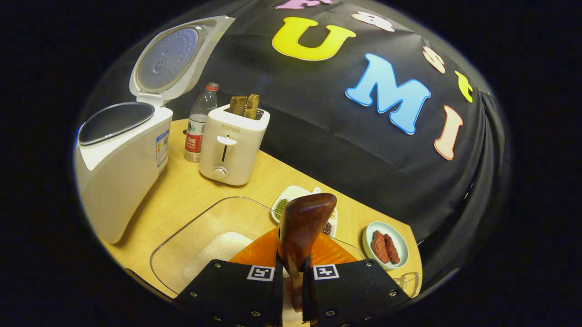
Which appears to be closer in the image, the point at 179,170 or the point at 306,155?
the point at 179,170

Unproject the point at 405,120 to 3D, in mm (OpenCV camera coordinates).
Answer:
(465, -216, 437)

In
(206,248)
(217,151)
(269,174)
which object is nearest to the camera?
(206,248)

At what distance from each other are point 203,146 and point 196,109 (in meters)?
0.101

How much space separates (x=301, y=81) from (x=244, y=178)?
44.7cm

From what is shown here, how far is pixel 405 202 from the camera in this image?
1.766 feet

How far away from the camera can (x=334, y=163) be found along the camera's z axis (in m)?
0.569

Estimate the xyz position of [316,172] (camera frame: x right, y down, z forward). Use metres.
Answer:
(0.101, 0.029, 0.600)

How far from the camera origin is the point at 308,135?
0.549m

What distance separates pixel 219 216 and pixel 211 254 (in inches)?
3.45

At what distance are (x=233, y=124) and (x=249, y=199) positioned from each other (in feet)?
0.580

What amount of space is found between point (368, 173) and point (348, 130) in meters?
0.216

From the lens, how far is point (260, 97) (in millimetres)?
514

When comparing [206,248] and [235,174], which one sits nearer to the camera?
[206,248]

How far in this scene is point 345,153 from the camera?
1.789 feet

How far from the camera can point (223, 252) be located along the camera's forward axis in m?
0.166

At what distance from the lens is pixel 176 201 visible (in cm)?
20.2

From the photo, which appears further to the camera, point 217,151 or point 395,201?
point 395,201

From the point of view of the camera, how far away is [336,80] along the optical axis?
443mm

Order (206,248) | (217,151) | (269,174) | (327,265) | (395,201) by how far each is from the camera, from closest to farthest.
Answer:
(327,265) < (206,248) < (217,151) < (269,174) < (395,201)

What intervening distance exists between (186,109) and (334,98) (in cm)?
73.7

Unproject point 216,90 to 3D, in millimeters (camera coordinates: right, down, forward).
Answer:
(-165, -189, 250)

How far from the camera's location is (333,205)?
7.4 cm
